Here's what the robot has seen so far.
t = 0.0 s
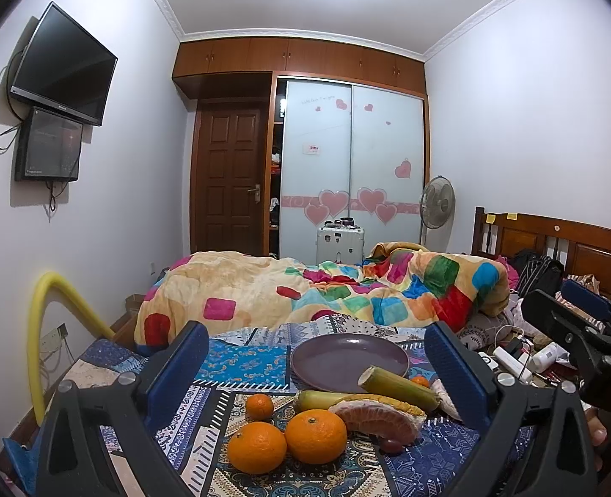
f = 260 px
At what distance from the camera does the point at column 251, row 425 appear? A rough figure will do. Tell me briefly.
Around 22 cm.
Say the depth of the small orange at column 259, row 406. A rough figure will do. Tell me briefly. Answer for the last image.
Maybe 28 cm.
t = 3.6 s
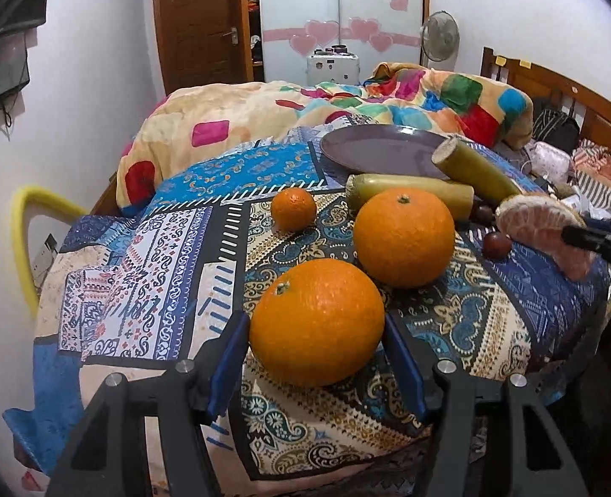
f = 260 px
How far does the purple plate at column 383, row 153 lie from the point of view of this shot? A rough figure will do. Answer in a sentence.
The depth is 31 cm.
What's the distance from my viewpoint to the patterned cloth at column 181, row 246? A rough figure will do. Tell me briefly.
Around 21 cm.
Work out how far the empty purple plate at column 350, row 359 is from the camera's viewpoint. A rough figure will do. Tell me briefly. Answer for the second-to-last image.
42 cm or so.
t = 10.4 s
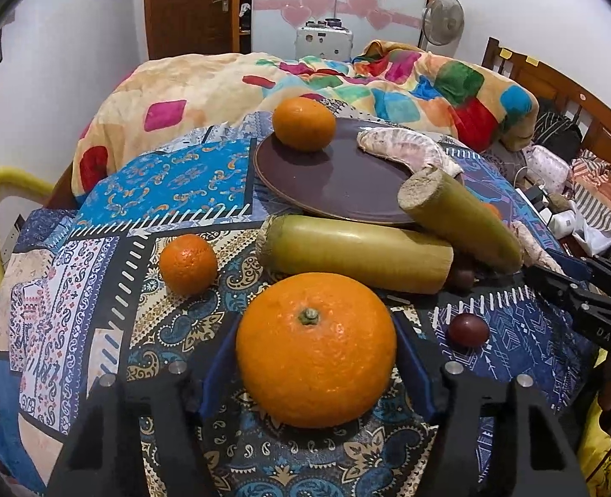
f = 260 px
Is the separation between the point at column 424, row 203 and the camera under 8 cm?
no
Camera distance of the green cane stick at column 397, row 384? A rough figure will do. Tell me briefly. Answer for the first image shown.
Maybe 28 cm.
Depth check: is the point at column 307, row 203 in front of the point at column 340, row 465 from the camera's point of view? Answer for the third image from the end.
no
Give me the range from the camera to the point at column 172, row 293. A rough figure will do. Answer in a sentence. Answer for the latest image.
I'd say 15 cm.
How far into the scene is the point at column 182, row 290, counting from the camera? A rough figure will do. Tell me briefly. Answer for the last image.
14 cm from the camera.
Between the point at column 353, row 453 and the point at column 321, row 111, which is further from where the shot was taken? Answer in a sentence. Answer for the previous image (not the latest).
The point at column 321, row 111 is further away.
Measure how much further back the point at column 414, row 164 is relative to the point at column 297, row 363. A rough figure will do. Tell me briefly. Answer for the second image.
Approximately 19 cm.
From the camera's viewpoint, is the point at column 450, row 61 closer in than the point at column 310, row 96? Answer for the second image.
no
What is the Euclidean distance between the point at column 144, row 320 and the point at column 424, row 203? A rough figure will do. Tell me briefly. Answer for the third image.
About 18 cm.
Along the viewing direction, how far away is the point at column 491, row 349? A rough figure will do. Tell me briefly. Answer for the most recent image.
Estimated at 12 cm.
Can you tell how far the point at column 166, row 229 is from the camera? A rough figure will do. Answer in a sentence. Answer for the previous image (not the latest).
I'd say 23 cm.
